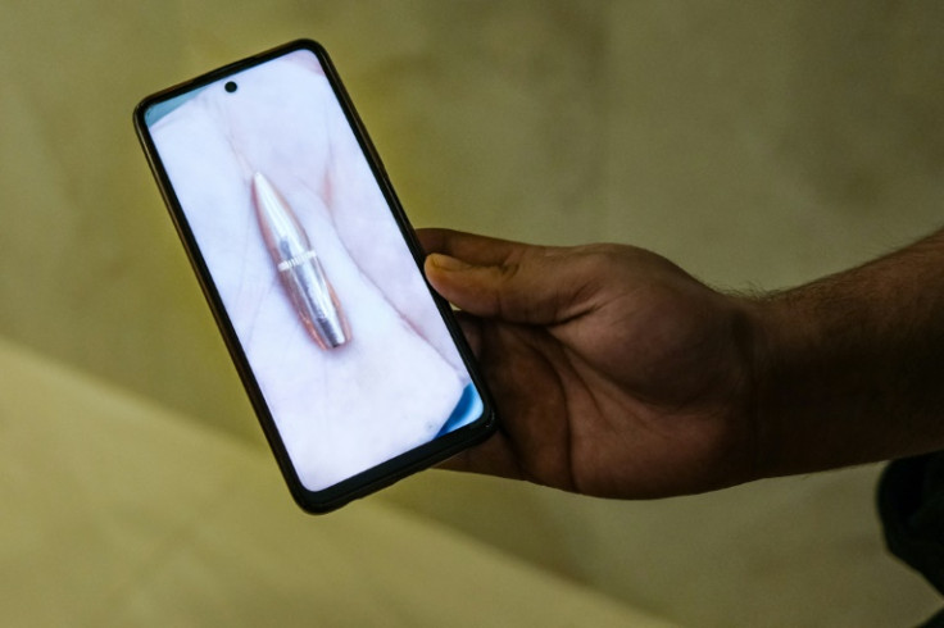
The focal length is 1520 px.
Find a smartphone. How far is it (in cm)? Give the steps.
Location: (312, 274)
Edges: (219, 71), (404, 474)
Span in the image = sqrt((404 - 219)^2 + (474 - 71)^2) = 443 px
Physical span: about 16.3 cm
Distance from the camera = focal length * physical span / span in the image = 1520 * 16.3 / 443 = 55.9 cm
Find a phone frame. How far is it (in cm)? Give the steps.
Location: (234, 342)
Edges: (214, 69), (399, 477)
Span in the image = sqrt((399 - 214)^2 + (477 - 69)^2) = 448 px
Physical span: about 16.1 cm
Distance from the camera = focal length * physical span / span in the image = 1520 * 16.1 / 448 = 54.6 cm
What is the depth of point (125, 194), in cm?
69.8
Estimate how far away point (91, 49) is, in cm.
70.8
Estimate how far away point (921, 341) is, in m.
0.570
